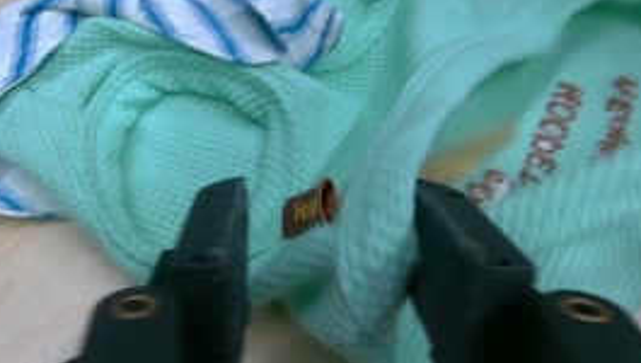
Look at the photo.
pixel 25,349 camera distance (mm): 128
pixel 240,308-pixel 47,219 closer to camera: pixel 240,308
pixel 264,47 z-depth (mm): 154
lens-to-pixel 555,308 distance (mm): 71
pixel 114,117 distance from lens (mm): 151
viewer distance to pixel 201,119 (mm): 158
pixel 114,117 → pixel 240,308 length (mm): 93
